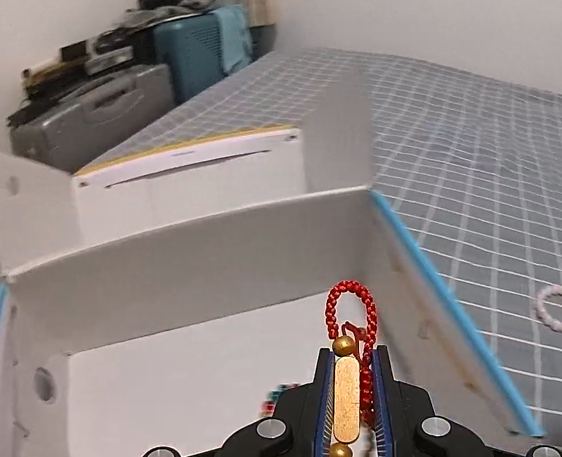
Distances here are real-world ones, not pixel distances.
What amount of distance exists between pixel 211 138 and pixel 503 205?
18.03 inches

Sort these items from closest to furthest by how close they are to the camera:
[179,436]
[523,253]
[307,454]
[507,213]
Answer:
[307,454]
[179,436]
[523,253]
[507,213]

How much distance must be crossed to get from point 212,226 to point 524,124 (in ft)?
2.948

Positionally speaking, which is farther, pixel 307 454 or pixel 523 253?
pixel 523 253

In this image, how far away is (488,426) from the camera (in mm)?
167

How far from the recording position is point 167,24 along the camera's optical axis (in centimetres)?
91.2

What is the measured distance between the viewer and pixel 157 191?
477 millimetres

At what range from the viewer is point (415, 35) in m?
1.038

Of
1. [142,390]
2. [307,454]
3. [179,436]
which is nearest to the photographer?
[307,454]

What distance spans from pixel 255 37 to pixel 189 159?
3.295 feet

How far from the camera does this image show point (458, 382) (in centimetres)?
19.8

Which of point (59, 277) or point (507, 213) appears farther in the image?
point (507, 213)

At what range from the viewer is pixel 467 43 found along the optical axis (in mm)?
964

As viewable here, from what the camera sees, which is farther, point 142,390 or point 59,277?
point 142,390

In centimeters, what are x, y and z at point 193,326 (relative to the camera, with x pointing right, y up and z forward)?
(-8.7, -9.2, 33.3)

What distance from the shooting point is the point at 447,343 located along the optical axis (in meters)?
0.205

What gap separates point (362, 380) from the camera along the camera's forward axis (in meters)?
0.105

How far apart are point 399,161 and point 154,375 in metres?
0.527

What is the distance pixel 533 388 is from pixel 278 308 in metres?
0.259

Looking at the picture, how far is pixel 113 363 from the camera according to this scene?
305 millimetres

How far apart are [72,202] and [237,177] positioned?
243 millimetres

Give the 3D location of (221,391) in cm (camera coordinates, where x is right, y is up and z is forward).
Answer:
(-5.5, -13.5, 28.1)

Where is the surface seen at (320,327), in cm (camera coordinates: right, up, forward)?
(3.6, -9.2, 32.3)
